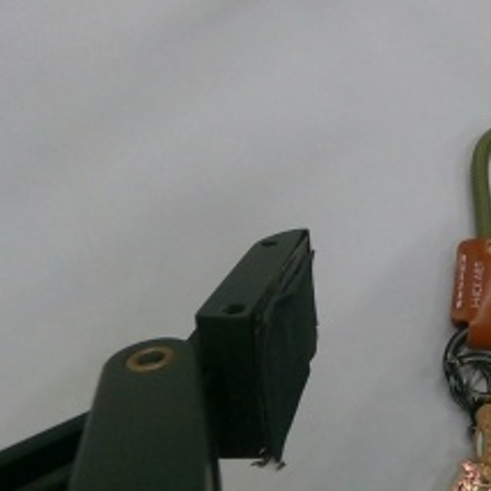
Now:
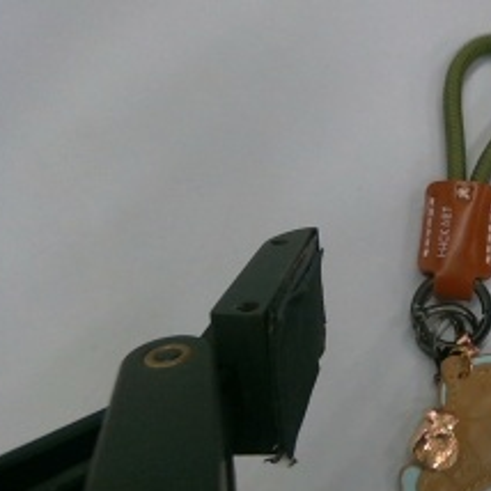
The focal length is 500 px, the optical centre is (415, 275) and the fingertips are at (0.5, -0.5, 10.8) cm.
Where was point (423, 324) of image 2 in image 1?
[456, 373]
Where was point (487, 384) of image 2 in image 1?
out of view
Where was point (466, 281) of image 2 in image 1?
out of view
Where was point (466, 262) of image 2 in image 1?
out of view
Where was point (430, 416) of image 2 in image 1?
[465, 468]
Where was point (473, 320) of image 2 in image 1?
out of view
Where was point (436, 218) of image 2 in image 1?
[469, 273]
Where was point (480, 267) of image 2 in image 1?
out of view
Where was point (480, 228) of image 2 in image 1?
out of view
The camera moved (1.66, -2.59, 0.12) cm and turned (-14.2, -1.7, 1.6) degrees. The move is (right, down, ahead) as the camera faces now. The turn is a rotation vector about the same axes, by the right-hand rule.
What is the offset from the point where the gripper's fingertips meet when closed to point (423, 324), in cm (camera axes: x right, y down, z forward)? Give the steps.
Match in image 1: (456, 373)
Lens distortion: small
With the camera's turn undone = (456, 373) rotated by (14.2, 1.7, -1.6) degrees = (471, 247)
Shift in y = 247 - 324 = -77 px
Pixels from centre = 247 - 275 = -28 px
Depth = (focal length * move down - pixels from centre * move ahead) / shift = (500 * (-2.59) - (-28) * 0.12) / (-77) = (-1295 - (-3.36)) / (-77) = -1291.64 / (-77) = 16.8 cm
Right of the camera = (x - centre x) * depth / focal length = (423 - 415) * 16.8 / 500 = 0.3 cm
Down from the camera = (y - centre y) * depth / focal length = (324 - 275) * 16.8 / 500 = 1.6 cm
Offset = (right, down, depth) - fingertips = (0.3, 1.6, 16.8) - (0.5, -0.5, 10.8) = (-0.2, 2.1, 6.0) cm
Between the fingers? no
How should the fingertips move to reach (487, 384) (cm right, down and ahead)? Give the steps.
Match in image 1: out of view, so can't triangulate
Depth by eye ≈ 16.1 cm
Right of the camera = (x - centre x) * depth / focal length = (487 - 415) * 16.1 / 500 = 2.3 cm
Down from the camera = (y - centre y) * depth / focal length = (384 - 275) * 16.1 / 500 = 3.5 cm
Offset = (right, down, depth) - fingertips = (2.3, 3.5, 16.1) - (0.5, -0.5, 10.8) = (1.8, 4.0, 5.3) cm
Between the fingers? no
